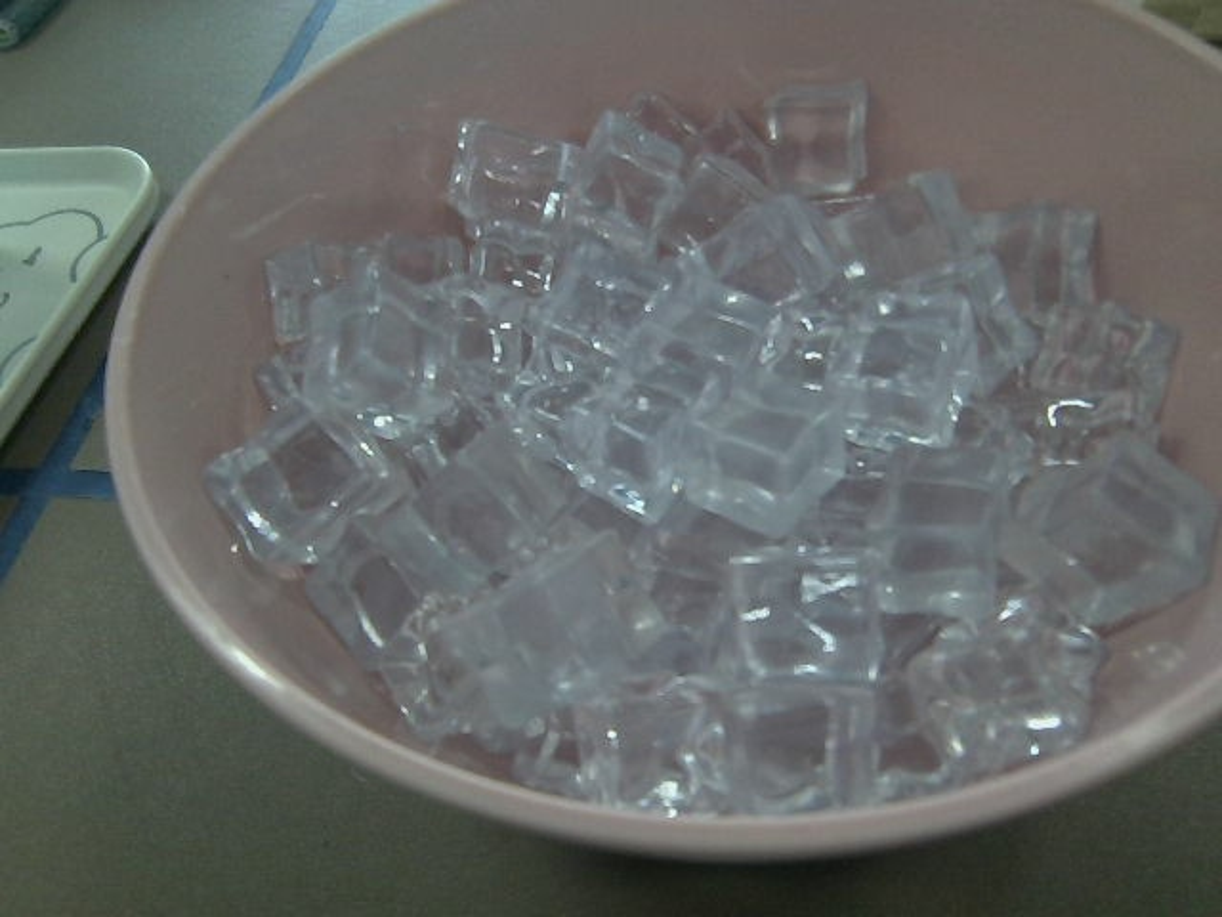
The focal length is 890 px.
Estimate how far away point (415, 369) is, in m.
0.178
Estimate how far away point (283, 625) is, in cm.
13.7
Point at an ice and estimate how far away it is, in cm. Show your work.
Position in the image: (816, 123)
Edges: (815, 84), (824, 193)
Size in the image = sqrt((824 - 815)**2 + (193 - 84)**2) = 109 px
Actual size ~ 2.6 cm
Distance = focal length * actual size / size in the image = 890 * 2.6 / 109 = 21.2 cm
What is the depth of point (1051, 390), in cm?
17.8
